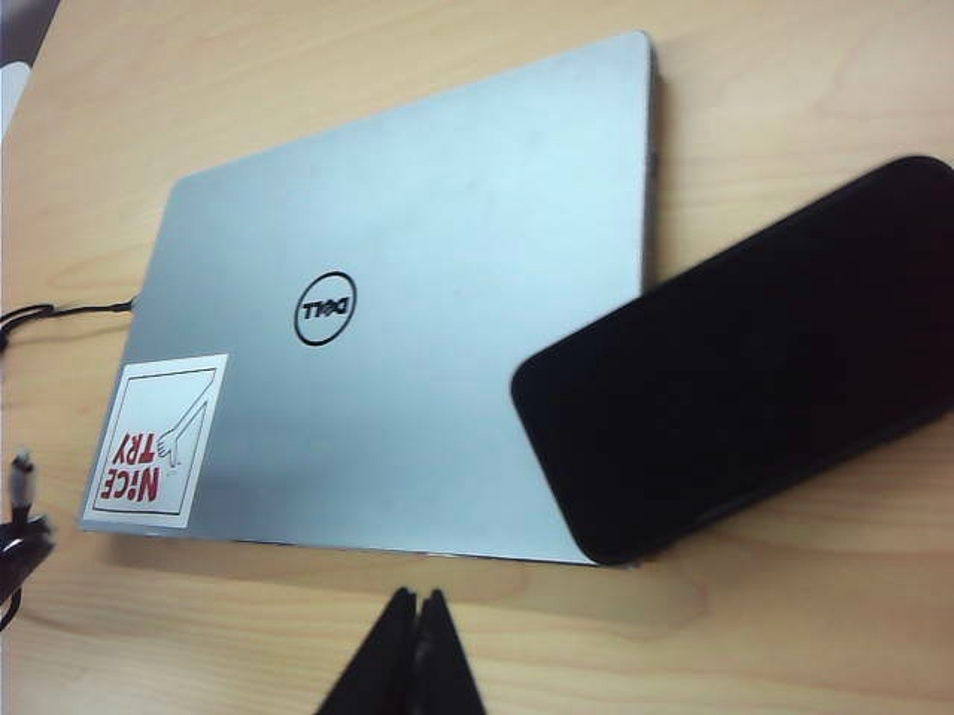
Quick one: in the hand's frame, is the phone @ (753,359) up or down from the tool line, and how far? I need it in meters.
down 0.036
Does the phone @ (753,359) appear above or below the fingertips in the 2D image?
above
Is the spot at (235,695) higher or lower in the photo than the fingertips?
lower
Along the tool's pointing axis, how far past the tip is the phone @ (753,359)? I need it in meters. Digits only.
0.129
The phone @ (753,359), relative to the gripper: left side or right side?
right
